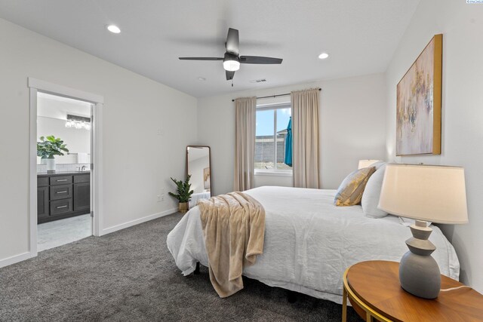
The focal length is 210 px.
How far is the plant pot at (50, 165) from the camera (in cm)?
431.6
